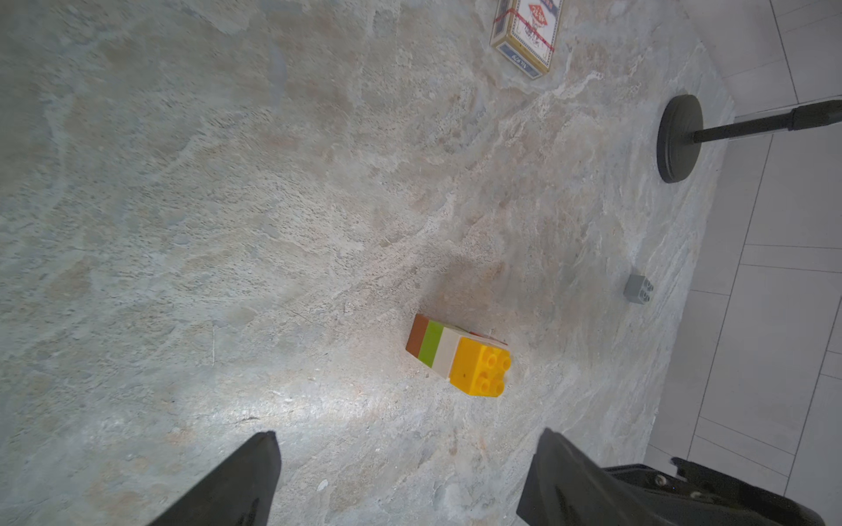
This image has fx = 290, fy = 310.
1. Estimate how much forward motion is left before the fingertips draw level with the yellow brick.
Estimated 8.0 centimeters.
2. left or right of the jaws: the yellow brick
Easy: right.
